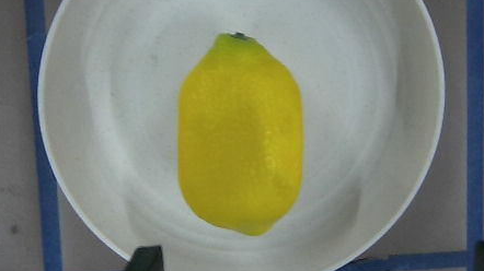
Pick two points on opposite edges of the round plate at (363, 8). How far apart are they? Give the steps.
Physical span ≈ 19.5 cm
Edge pixels: (62, 3), (422, 183)
Span in the image = √((422 − 62)² + (183 − 3)²) = 402 px
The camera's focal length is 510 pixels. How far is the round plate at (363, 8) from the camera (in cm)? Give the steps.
Distance = focal length × physical span / span in the image = 510 × 19.5 / 402 = 24.7 cm
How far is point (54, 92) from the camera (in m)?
0.245
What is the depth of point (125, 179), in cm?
26.7
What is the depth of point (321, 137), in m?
0.276
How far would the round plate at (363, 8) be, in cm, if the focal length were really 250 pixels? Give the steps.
Distance = focal length × physical span / span in the image = 250 × 19.5 / 402 = 12.1 cm
